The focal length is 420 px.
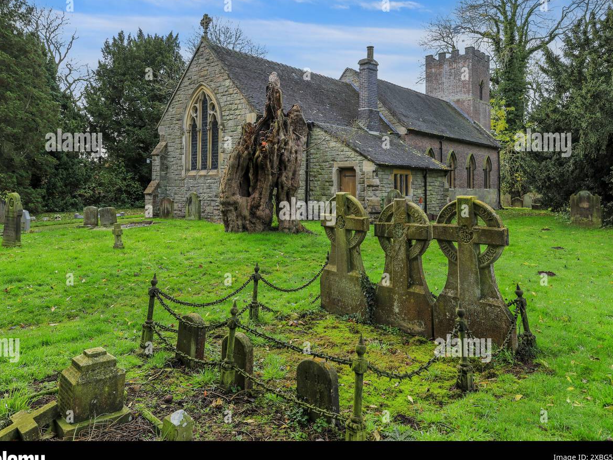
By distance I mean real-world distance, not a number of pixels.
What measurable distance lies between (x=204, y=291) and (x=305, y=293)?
205 cm

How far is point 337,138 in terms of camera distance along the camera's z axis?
18888mm

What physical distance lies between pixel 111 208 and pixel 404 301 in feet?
46.3

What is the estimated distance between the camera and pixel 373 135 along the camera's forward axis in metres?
22.1

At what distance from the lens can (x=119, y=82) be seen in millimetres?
30759

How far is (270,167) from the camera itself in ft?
45.2

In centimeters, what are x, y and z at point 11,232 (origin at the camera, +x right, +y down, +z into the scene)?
(-850, 6, 1205)

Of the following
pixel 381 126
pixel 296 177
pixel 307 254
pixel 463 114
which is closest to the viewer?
pixel 307 254

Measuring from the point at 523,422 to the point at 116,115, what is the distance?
3303 centimetres

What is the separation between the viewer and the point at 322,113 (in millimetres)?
21055

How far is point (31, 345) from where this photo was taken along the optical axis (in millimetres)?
5647

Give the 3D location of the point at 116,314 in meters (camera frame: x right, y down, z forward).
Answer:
(-3.26, 1.45, 7.13)

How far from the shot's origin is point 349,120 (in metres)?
22.3

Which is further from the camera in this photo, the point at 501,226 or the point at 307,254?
the point at 307,254

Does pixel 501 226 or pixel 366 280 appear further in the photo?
pixel 366 280

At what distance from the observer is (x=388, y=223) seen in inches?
255

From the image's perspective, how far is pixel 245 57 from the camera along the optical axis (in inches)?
851

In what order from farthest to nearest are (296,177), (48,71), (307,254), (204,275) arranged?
(48,71)
(296,177)
(307,254)
(204,275)

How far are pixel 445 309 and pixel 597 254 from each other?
8.83m

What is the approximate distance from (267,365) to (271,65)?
20.3 meters

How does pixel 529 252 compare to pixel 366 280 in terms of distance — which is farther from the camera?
pixel 529 252

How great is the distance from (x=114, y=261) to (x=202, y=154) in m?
11.3

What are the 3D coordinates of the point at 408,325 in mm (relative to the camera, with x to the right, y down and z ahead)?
(1523, 1434, 6206)
